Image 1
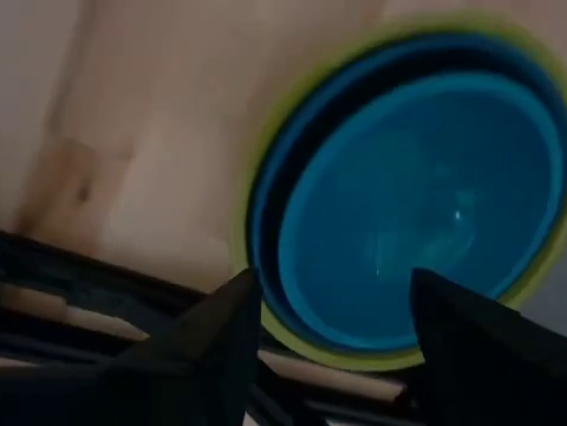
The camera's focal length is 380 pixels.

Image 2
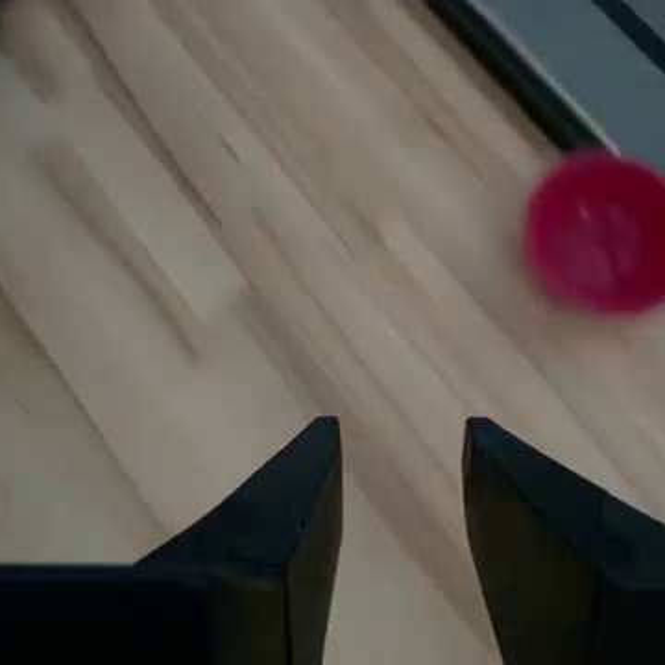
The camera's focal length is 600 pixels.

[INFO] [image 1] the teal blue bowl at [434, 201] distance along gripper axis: 0.12 m
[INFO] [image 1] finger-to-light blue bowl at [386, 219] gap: 0.13 m
